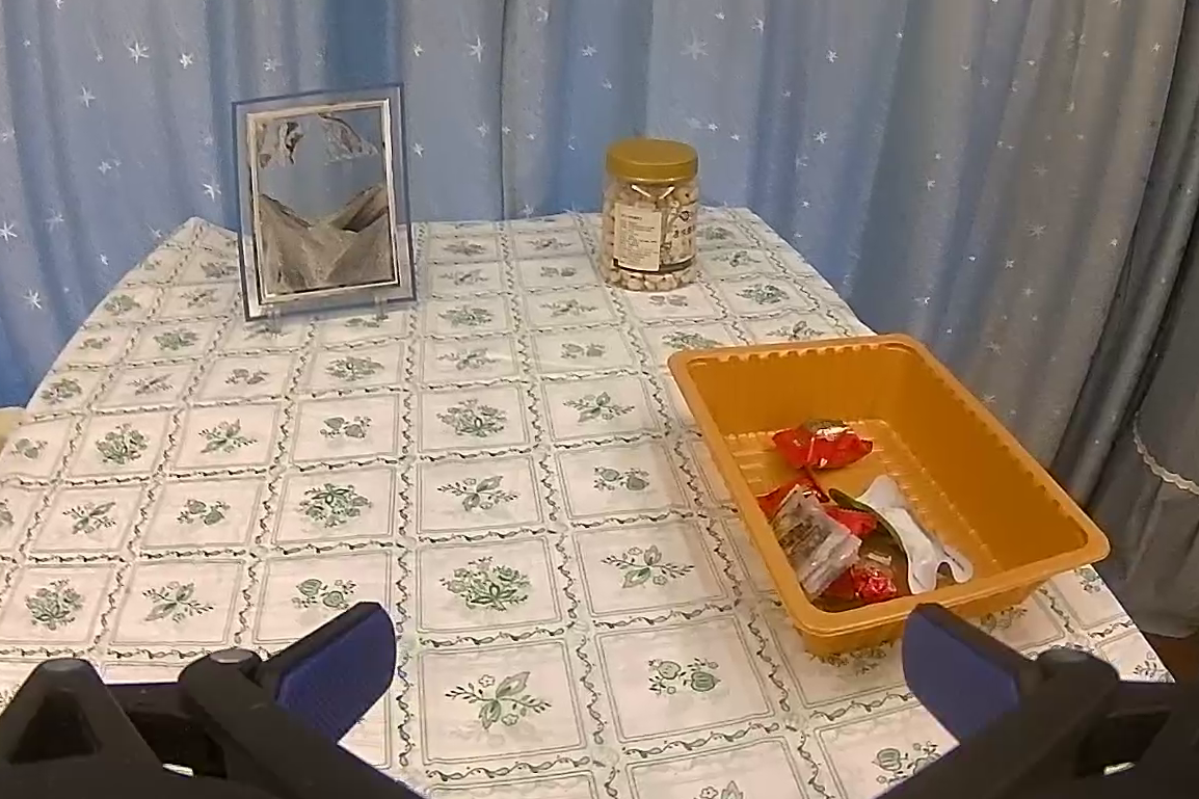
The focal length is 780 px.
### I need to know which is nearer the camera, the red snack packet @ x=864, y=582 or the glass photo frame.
the red snack packet

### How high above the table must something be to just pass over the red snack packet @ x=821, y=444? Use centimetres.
3.3 cm

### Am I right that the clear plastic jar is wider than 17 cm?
no

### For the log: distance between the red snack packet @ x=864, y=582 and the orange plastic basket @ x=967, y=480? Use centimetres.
14.4 cm

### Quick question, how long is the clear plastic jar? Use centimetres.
15.6 cm

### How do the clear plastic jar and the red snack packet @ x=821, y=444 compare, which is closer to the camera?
the red snack packet

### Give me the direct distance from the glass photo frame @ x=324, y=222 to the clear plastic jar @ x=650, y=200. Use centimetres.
31.9 cm

